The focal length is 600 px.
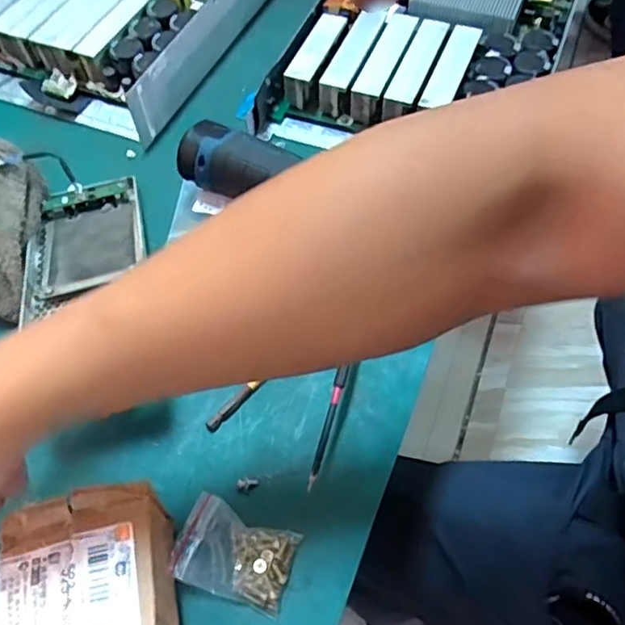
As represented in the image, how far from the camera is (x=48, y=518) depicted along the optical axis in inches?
11.99

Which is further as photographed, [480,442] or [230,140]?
[480,442]

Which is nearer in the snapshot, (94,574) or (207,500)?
(94,574)

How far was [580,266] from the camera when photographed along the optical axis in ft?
0.710

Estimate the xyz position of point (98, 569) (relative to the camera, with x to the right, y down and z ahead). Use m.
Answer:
(-0.105, 0.127, 0.284)

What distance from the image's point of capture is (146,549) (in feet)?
0.962

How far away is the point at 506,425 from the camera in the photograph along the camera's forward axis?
118.8 cm

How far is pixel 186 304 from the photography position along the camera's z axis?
0.717 ft

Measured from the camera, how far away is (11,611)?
0.282 metres

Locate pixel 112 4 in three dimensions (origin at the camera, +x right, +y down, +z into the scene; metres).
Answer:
(-0.195, -0.299, 0.603)

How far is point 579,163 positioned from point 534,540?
38.7cm

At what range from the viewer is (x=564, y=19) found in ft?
1.913

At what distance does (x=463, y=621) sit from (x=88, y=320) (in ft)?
1.497

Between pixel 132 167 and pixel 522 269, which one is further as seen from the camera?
pixel 132 167

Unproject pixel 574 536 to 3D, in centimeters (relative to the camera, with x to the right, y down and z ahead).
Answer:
(21.6, 18.6, 48.2)

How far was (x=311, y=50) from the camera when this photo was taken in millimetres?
532

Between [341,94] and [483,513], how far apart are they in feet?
1.270

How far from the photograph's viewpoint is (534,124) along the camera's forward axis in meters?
0.200

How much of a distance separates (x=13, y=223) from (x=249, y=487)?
255 millimetres

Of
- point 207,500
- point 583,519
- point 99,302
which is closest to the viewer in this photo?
point 99,302

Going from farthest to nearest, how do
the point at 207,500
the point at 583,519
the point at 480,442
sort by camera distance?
the point at 480,442, the point at 583,519, the point at 207,500

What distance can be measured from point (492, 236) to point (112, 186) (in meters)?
0.363

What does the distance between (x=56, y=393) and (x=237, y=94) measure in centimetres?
43.0
